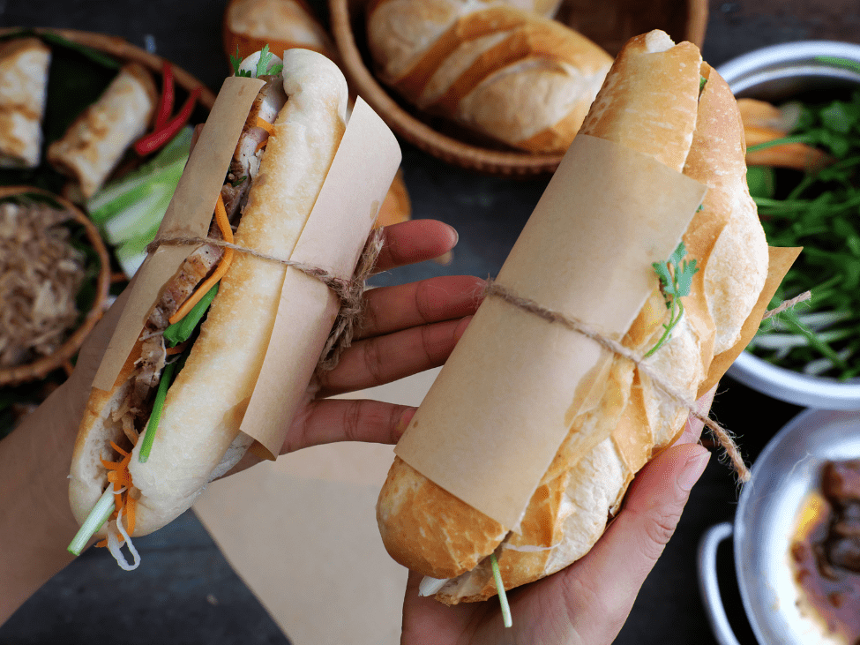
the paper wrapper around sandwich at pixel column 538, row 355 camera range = 20.5 cm
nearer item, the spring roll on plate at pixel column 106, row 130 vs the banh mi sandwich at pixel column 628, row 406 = The banh mi sandwich
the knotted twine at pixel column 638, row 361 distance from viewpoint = 20.7 cm
